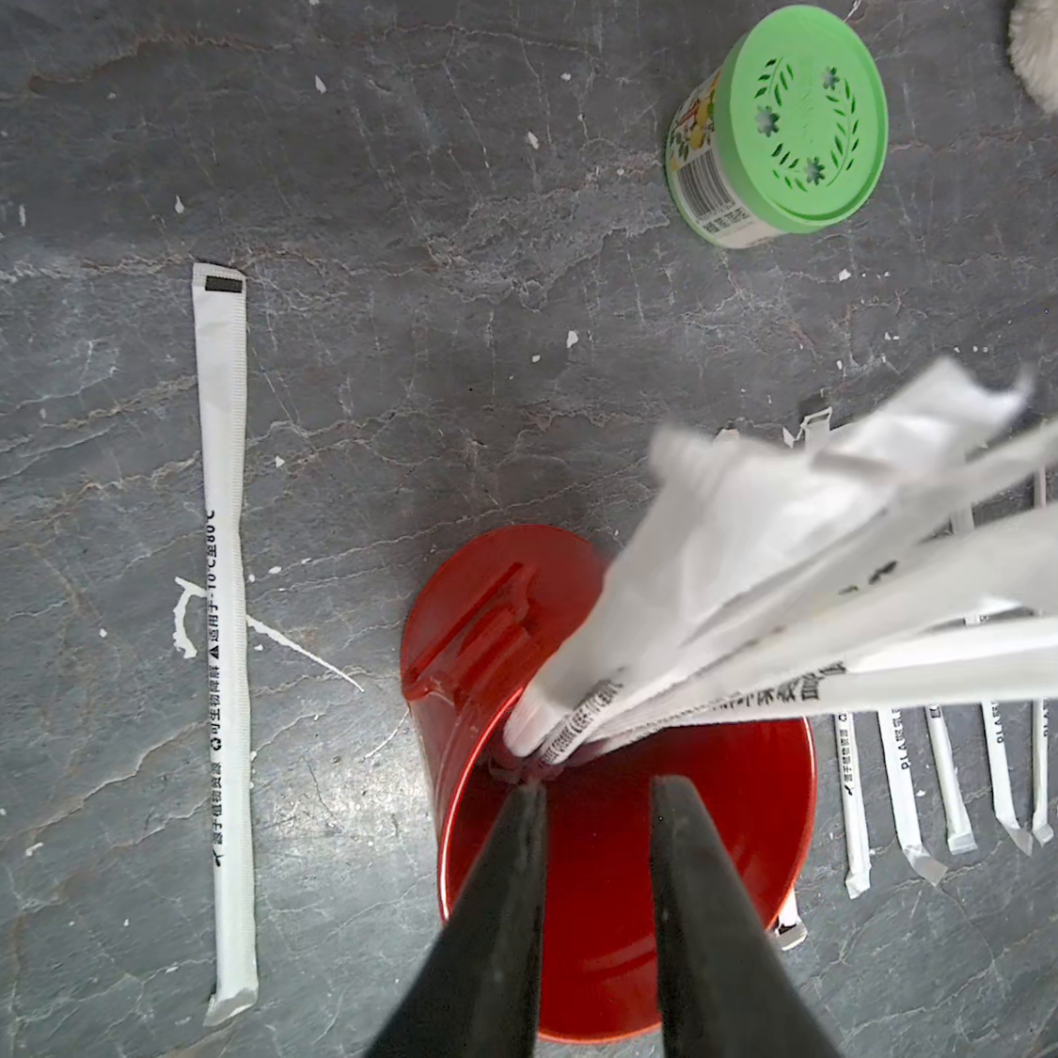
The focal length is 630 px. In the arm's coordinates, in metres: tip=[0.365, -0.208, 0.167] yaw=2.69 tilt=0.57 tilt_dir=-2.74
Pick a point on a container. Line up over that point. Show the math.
Container: pixel (480, 624)
Spot straight below the gripper: (526, 719)
Offset right in the image ≈ -0.002 m
Offset up in the image ≈ 0.011 m
Image right, in the arm's axes = (cos(yaw), sin(yaw)) = (cos(2.69), sin(2.69)) = (-0.900, 0.436)
Image up, in the arm's axes = (-sin(yaw), cos(yaw)) = (-0.436, -0.900)
Move = offset right × image right + offset up × image up = -0.002 × (-0.900, 0.436) + 0.011 × (-0.436, -0.900) = (-0.003, -0.011) m
Goal = tip + move = (0.365, -0.208) + (-0.003, -0.011) = (0.362, -0.219) m
Length of the move = √((-0.003)² + (-0.011)²) = 0.011 m
Lined up before the move (within 0.02 m)? 0.011 < 0.02, so yes
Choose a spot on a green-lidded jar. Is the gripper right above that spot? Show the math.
Green-lidded jar: pixel (781, 131)
Spot straight below the gripper: (526, 719)
Offset right in the image ≈ 0.108 m
Offset up in the image ≈ 0.153 m
Image right, in the arm's axes = (cos(yaw), sin(yaw)) = (cos(2.69), sin(2.69)) = (-0.900, 0.436)
Image up, in the arm's axes = (-sin(yaw), cos(yaw)) = (-0.436, -0.900)
Move = offset right × image right + offset up × image up = 0.108 × (-0.900, 0.436) + 0.153 × (-0.436, -0.900) = (-0.164, -0.091) m
Goal = tip + move = (0.365, -0.208) + (-0.164, -0.091) = (0.201, -0.299) m
Length of the move = √((-0.164)² + (-0.091)²) = 0.188 m
Lined up (within 0.02 m)? 0.188 ≥ 0.02, so no
